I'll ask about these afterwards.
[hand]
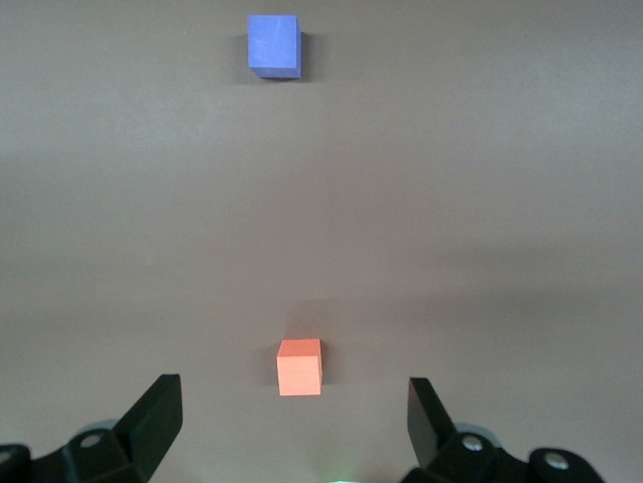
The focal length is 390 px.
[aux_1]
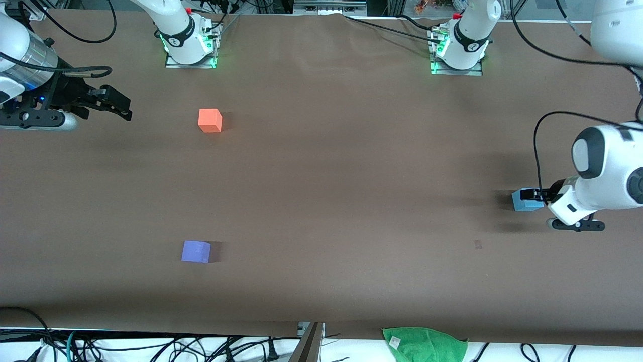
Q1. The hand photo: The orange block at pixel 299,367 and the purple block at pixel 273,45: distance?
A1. about 0.436 meters

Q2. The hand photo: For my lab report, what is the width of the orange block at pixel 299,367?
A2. about 0.066 meters

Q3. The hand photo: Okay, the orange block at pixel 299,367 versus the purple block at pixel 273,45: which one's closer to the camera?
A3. the purple block

